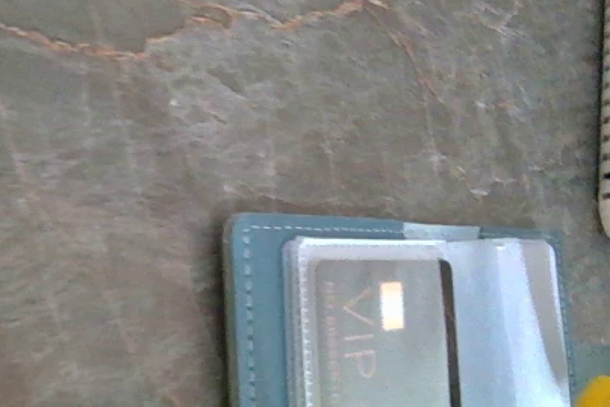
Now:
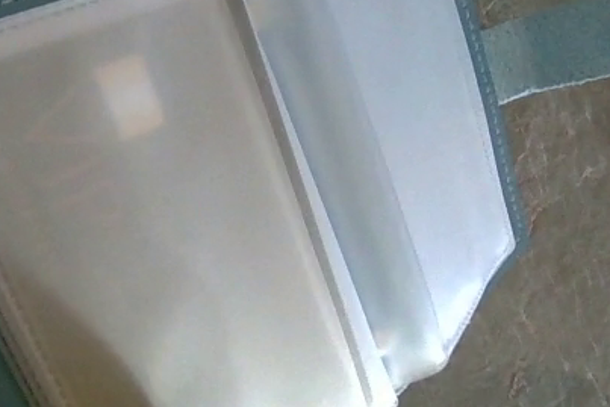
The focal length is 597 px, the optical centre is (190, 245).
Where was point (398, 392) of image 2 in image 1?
out of view
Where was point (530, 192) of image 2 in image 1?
out of view
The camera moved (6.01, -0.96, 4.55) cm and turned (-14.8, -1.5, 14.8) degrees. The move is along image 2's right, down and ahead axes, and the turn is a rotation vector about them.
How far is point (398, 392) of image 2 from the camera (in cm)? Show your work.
Same point in image 1: out of view, so can't triangulate
Estimated depth ~ 13.8 cm
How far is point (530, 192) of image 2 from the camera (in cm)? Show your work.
Same point in image 1: out of view, so can't triangulate
Estimated depth ~ 18.4 cm
